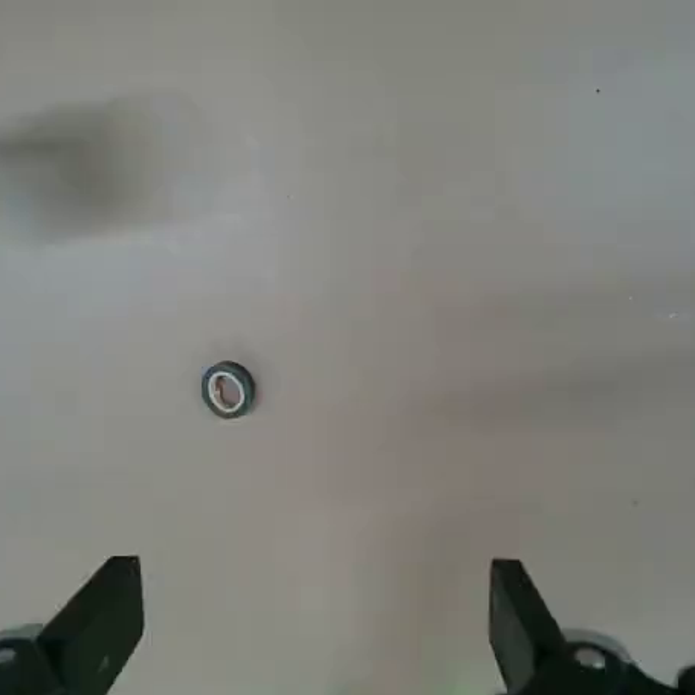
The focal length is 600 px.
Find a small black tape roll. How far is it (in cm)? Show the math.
Location: (226, 388)
Endpoints: (229, 362), (229, 417)
Size in pixels = 417 − 362 = 55 px
Real size ≈ 5.6 cm
Depth = focal length × real size / size in pixels = 600 × 5.6 / 55 = 61.1 cm
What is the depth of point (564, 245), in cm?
56.2
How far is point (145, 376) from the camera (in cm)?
60.0
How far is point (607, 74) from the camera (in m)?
0.53
